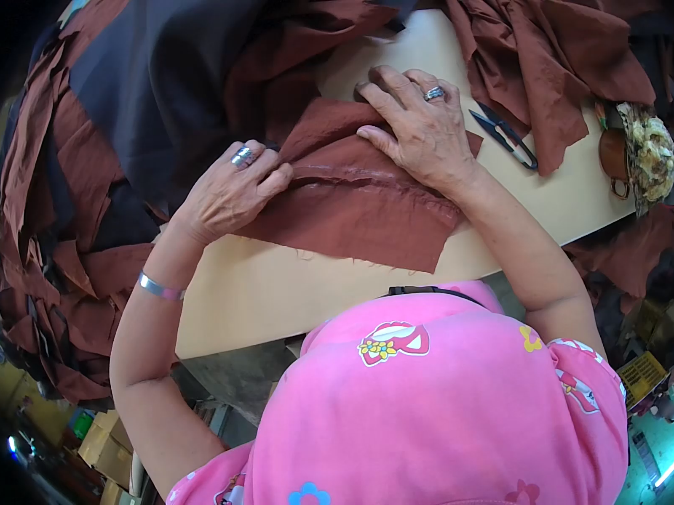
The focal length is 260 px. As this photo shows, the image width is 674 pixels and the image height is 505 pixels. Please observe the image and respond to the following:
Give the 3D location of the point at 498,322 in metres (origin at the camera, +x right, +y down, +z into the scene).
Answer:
(0.135, 0.059, 0.180)

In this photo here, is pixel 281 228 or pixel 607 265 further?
pixel 607 265

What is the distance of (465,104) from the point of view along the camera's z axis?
0.690ft

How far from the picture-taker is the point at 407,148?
0.670 ft

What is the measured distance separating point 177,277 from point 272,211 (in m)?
0.122

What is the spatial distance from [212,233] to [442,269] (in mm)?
254

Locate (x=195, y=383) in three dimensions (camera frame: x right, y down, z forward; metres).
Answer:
(-1.304, 1.132, 1.832)

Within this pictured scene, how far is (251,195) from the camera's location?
21.2 centimetres

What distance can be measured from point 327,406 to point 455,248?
21.6 cm

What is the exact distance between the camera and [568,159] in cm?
20.8

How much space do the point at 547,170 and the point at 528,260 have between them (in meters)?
0.112

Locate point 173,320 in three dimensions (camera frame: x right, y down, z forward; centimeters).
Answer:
(-16.9, 6.6, 21.9)

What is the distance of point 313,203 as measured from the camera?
260 millimetres

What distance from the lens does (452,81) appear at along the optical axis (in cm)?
19.7

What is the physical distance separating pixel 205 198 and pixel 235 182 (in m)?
0.035

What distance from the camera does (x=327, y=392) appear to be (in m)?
0.172

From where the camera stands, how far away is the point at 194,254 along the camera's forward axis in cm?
22.9

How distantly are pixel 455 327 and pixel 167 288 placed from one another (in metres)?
0.263

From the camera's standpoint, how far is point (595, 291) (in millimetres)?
391
